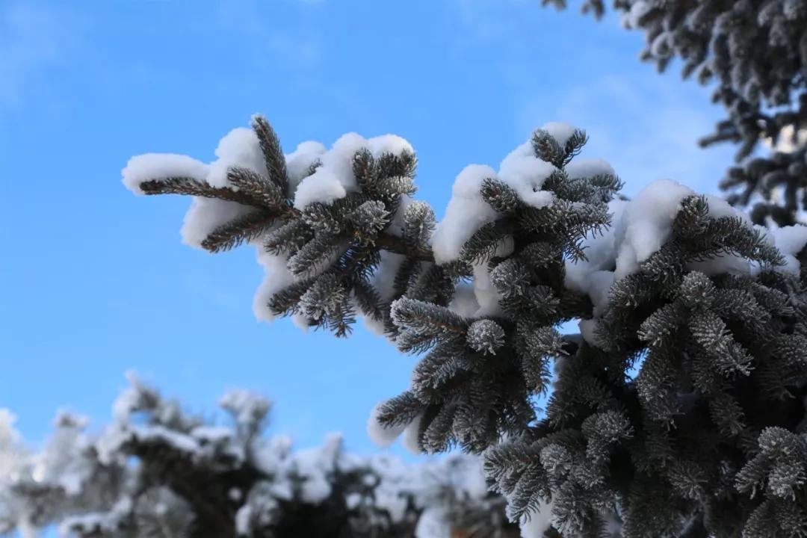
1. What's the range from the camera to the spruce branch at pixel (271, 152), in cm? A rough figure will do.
96 centimetres.
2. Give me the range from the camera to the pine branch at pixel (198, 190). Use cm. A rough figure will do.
94 centimetres.
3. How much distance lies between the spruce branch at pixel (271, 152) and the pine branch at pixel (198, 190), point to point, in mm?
71 millimetres.
